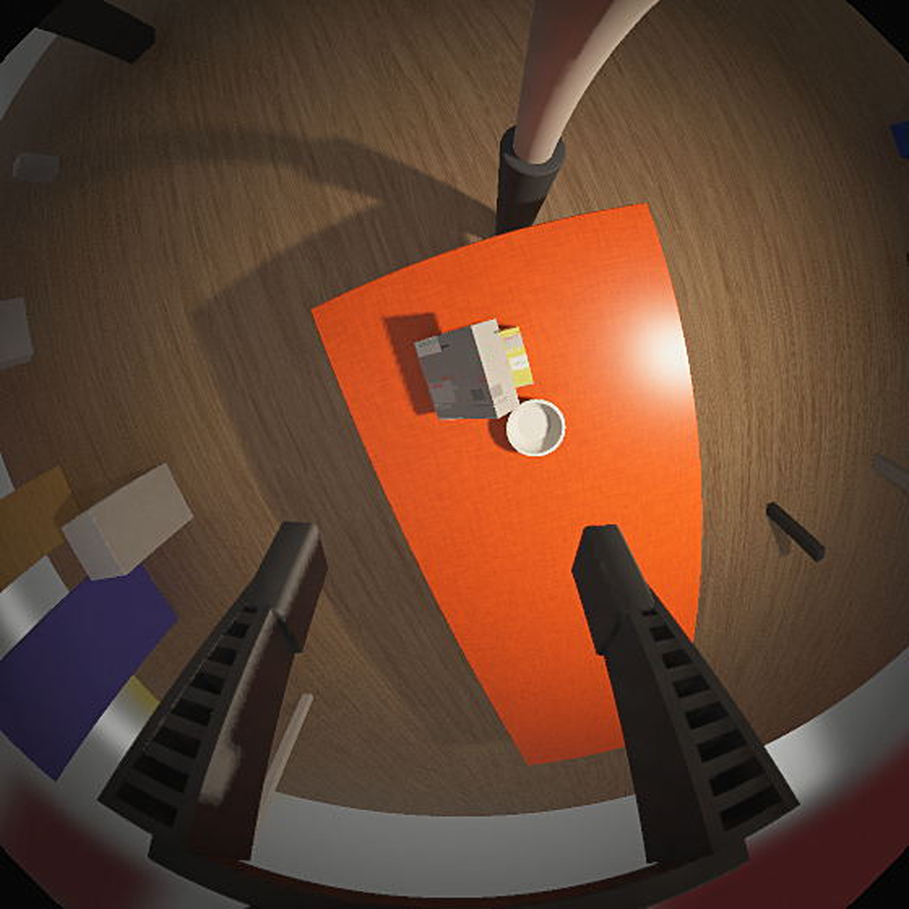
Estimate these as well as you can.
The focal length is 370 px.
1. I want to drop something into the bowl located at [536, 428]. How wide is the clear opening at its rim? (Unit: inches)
2.9 inches
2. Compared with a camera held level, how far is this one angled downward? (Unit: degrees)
68 deg
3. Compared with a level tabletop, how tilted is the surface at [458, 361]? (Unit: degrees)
41 deg
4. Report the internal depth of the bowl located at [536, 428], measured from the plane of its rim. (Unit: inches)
0.8 inches
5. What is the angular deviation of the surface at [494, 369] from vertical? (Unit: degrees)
42 deg
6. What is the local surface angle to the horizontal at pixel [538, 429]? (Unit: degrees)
1 deg
